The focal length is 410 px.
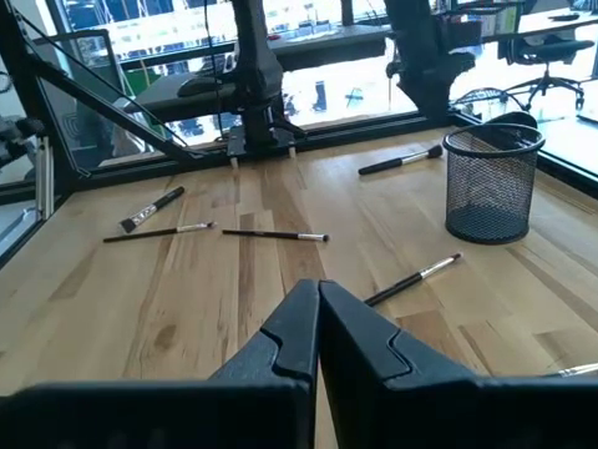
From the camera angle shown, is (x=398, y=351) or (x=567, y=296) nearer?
(x=398, y=351)

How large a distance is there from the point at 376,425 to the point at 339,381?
2.1 cm

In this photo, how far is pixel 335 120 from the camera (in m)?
0.84

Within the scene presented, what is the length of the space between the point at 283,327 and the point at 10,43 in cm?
74.9

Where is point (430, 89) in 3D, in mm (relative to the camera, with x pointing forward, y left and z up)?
(557, -178, 184)

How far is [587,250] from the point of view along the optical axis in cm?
38.5

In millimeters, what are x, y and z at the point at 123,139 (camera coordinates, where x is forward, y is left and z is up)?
(820, 360, 175)

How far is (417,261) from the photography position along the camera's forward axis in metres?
0.41

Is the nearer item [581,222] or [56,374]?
[56,374]

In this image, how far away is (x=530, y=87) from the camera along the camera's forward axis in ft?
11.31

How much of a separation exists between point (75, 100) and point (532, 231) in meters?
0.74

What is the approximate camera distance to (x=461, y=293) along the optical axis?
1.167 feet

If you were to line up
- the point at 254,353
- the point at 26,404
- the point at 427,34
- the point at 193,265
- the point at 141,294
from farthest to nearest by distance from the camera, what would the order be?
1. the point at 427,34
2. the point at 193,265
3. the point at 141,294
4. the point at 254,353
5. the point at 26,404

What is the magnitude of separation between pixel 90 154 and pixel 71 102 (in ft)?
0.32

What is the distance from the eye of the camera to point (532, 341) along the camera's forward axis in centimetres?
29.9

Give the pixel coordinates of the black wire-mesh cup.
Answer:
(490, 183)

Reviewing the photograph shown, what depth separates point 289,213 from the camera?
535mm

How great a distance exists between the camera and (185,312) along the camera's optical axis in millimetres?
382
